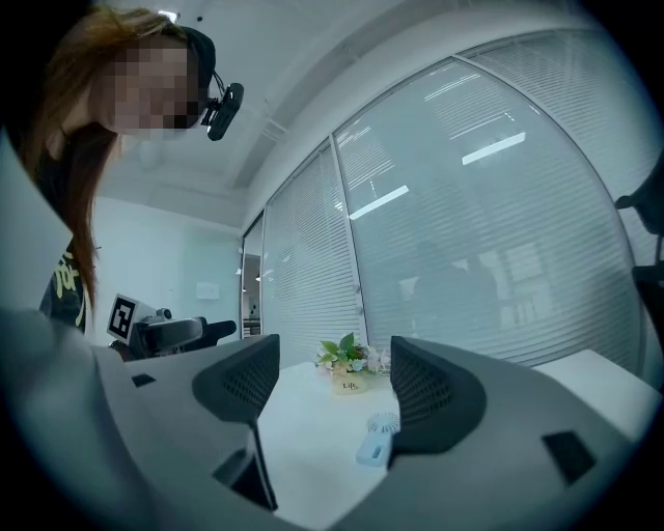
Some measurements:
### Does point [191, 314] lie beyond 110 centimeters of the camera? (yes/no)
Yes.

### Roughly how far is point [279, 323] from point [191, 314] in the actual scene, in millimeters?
1380 millimeters.

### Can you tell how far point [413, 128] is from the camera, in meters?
0.579 meters.

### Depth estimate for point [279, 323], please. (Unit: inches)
44.2 inches.

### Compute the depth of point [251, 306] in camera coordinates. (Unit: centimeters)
199.8 centimeters.

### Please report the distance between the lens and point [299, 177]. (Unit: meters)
1.272 meters.

